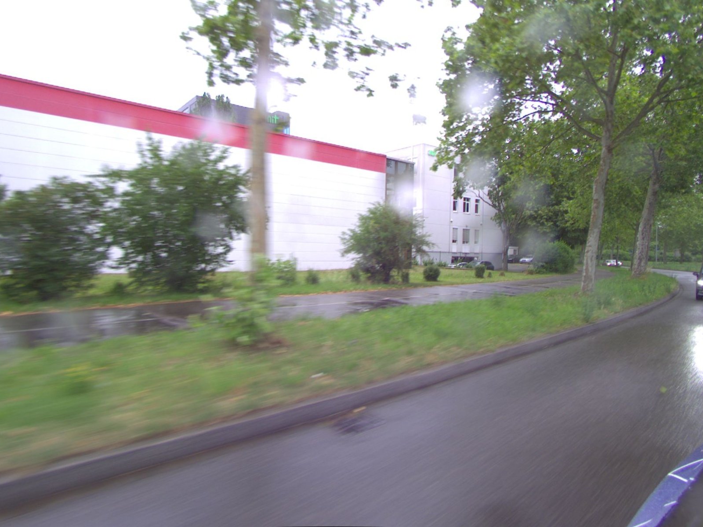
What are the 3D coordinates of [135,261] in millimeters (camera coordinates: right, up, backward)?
(-6531, 73, -12937)

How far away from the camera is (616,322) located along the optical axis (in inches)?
444

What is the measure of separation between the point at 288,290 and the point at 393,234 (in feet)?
20.7

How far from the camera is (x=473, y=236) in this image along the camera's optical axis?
57499 mm

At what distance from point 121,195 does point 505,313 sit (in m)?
9.95

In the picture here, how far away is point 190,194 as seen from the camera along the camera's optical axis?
39.5ft

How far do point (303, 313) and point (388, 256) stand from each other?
9554 millimetres

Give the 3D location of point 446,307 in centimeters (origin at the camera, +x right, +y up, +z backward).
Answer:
(244, -110, -1140)

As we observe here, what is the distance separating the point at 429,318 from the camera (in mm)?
9456

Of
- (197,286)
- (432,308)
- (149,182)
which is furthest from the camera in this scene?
(197,286)

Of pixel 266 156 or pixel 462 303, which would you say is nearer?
pixel 266 156

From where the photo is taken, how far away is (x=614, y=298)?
14.8 m

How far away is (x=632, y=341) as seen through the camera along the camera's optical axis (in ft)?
28.4

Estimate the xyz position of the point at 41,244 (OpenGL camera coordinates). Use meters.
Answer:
(-7.18, 0.41, -9.77)

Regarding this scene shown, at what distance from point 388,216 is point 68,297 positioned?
38.0 feet

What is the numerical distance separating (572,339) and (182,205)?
9.70 metres

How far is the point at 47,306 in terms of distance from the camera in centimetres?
944

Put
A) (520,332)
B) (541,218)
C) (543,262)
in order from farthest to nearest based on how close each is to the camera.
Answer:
(541,218) > (543,262) > (520,332)

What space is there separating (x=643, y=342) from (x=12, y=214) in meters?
13.5

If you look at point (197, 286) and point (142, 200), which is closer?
point (142, 200)

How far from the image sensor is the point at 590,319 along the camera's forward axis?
1044 centimetres

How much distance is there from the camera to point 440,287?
1893cm

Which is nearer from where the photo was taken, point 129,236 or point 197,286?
point 129,236
